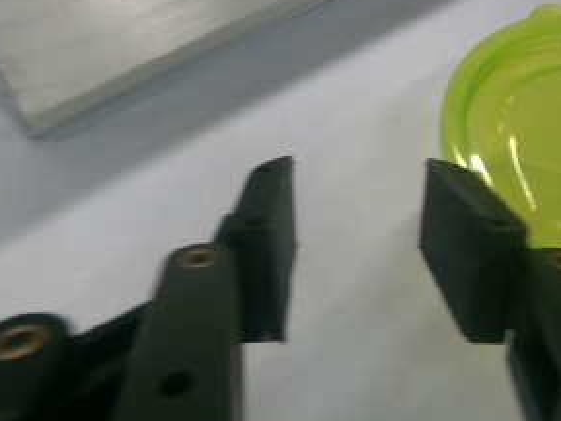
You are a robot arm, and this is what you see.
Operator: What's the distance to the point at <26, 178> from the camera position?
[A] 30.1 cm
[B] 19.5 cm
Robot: [B]
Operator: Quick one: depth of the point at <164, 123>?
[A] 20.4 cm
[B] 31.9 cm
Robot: [A]
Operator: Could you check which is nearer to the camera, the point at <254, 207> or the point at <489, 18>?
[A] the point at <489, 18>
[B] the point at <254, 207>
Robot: [B]
